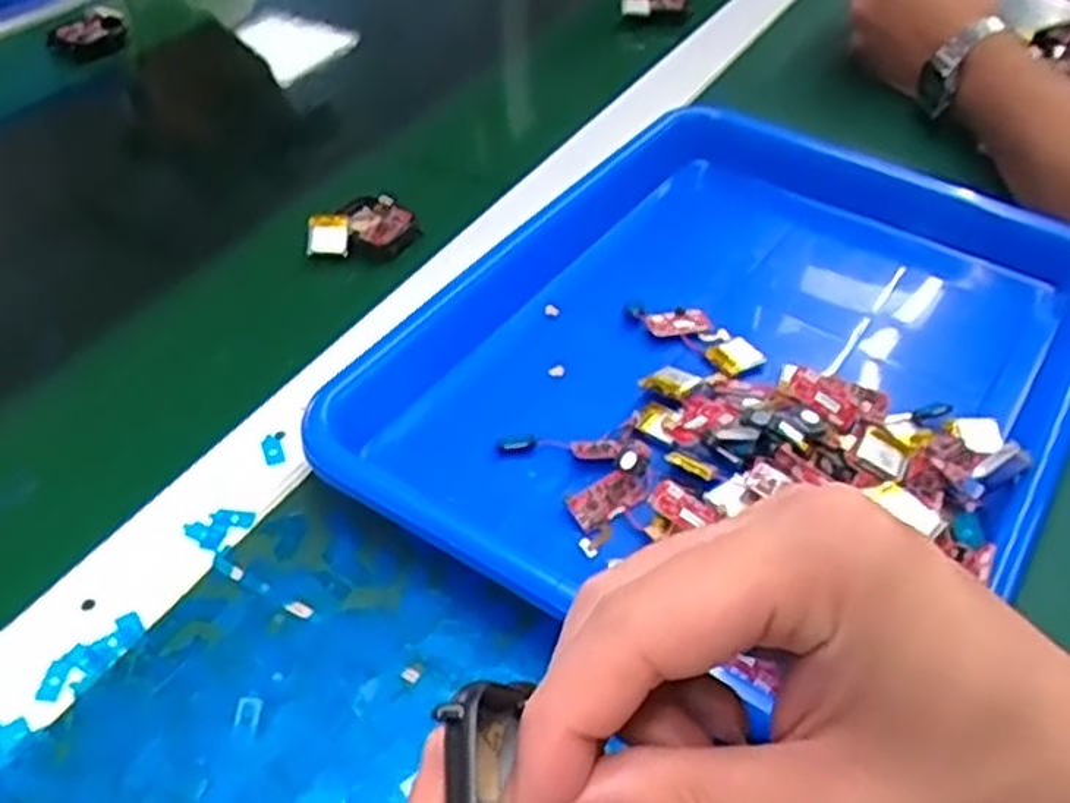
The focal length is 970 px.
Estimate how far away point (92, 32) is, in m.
0.66
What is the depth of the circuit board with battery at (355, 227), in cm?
50.9
